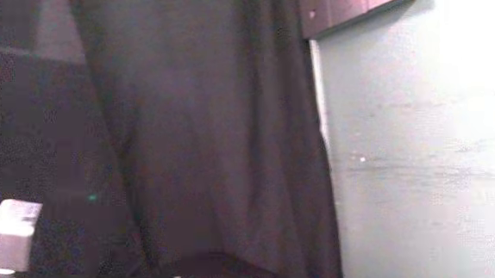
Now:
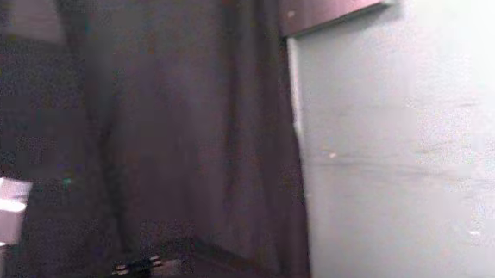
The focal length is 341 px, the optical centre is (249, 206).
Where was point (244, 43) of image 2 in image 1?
[264, 48]
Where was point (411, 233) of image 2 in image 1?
[455, 240]
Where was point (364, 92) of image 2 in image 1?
[395, 90]
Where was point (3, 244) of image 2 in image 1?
[13, 271]
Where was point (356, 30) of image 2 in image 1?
[383, 25]
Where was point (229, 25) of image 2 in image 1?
[248, 30]
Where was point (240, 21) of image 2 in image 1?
[259, 25]
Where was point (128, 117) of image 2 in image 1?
[148, 130]
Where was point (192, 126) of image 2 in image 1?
[214, 135]
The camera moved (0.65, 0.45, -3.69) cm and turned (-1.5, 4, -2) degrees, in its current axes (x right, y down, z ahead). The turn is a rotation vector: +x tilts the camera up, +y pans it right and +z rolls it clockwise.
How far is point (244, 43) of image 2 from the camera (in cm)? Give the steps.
In image 1: (264, 48)
Lens distortion: small
Corrected for the turn = (264, 48) rotated by (1.5, -4, 2) degrees = (246, 37)
Parallax in y = 37 - 43 = -6 px, too small to triangulate
Depth by eye ≈ 83.8 cm
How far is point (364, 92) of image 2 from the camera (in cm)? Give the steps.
In image 1: (395, 90)
Lens distortion: small
Corrected for the turn = (395, 90) rotated by (1.5, -4, 2) degrees = (373, 88)
Parallax in x = 373 - 364 = 9 px, too small to triangulate
Depth by eye ≈ 75.1 cm
